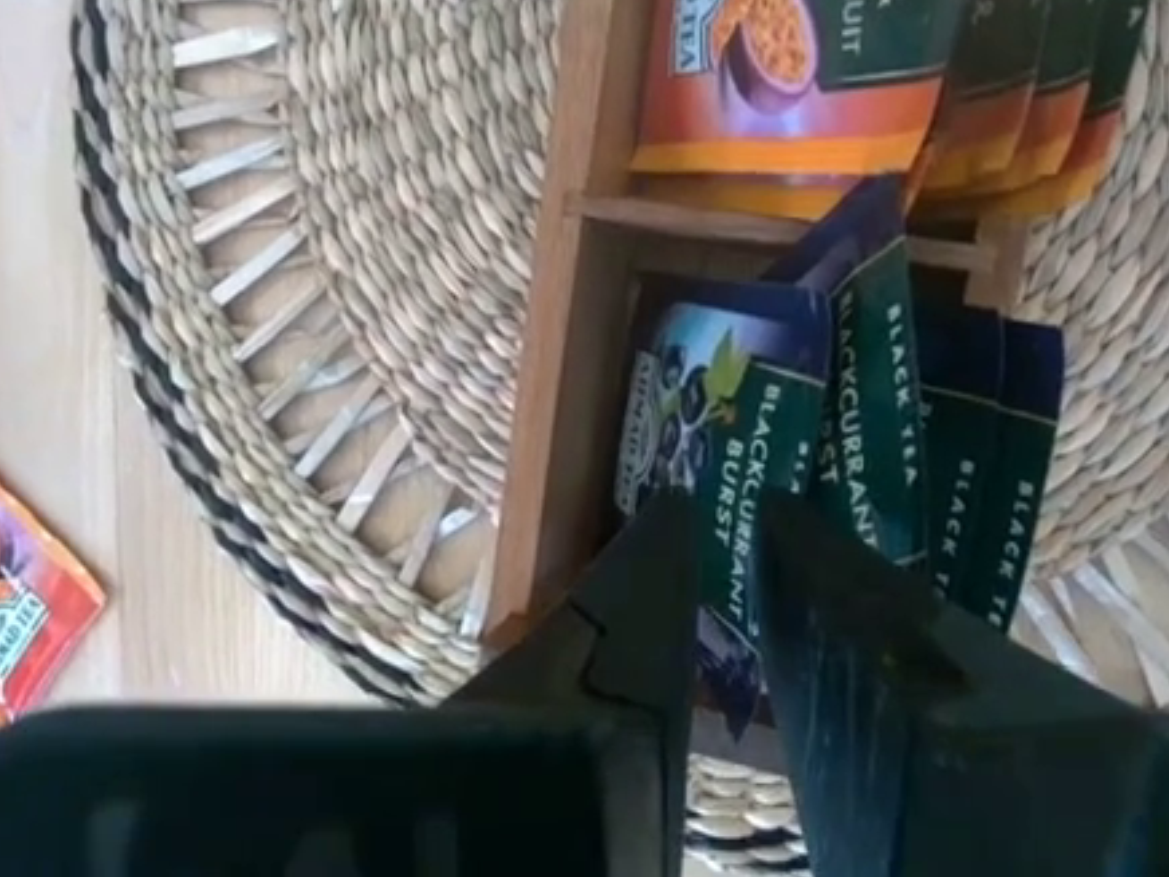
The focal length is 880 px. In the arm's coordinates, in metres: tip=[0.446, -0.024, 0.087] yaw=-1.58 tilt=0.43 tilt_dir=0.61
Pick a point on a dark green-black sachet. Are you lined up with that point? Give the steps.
Dark green-black sachet: pixel (709, 427)
Going straight down, the gripper lands at: (782, 477)
Error right in the image: about -0.006 m
Error up in the image: about 0.014 m
Image right, in the arm's axes = (cos(yaw), sin(yaw)) = (cos(-1.58), sin(-1.58)) = (-0.009, -1.000)
Image up, in the arm's axes = (-sin(yaw), cos(yaw)) = (1.000, -0.009)
Move = error right * image right + error up * image up = -0.006 * (-0.009, -1.000) + 0.014 * (1.000, -0.009) = (0.014, 0.006) m
New position = tip + move = (0.446, -0.024) + (0.014, 0.006) = (0.460, -0.018) m
Length of the move = sqrt(0.014^2 + 0.006^2) = 0.015 m
Lined up (within 0.02 m)? 0.015 < 0.02, so yes
